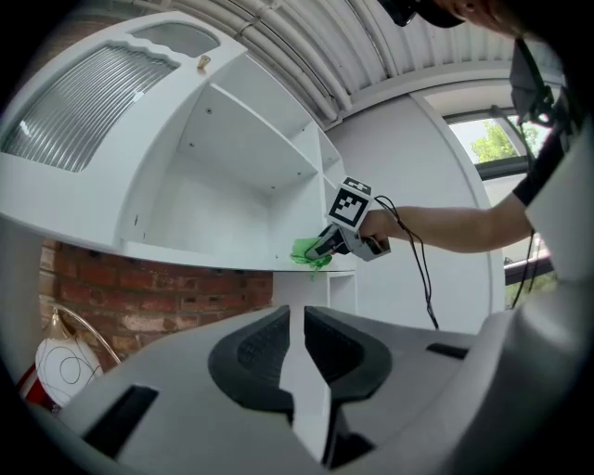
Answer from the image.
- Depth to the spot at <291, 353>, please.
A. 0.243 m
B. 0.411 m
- B
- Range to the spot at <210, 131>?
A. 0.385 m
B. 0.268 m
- B
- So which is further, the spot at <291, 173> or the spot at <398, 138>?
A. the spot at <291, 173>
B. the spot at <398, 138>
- B
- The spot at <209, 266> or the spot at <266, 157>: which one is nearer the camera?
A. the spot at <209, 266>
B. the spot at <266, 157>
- A
